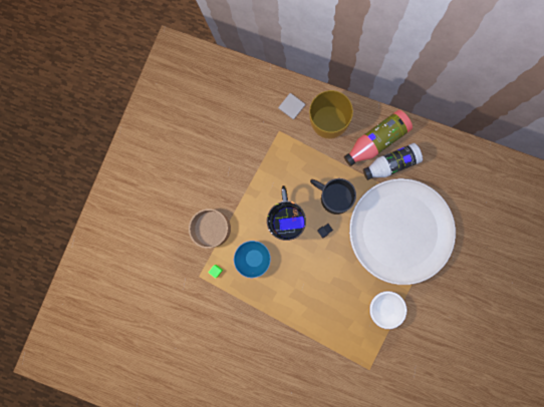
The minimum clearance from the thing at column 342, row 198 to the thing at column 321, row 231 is 0.025 metres.
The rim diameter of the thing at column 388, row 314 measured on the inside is 0.075 metres.
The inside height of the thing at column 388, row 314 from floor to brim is 0.027 metres.
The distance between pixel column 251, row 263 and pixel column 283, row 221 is 0.127 metres.
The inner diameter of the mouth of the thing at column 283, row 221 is 0.080 metres.
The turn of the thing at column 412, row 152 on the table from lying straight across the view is 22 deg.
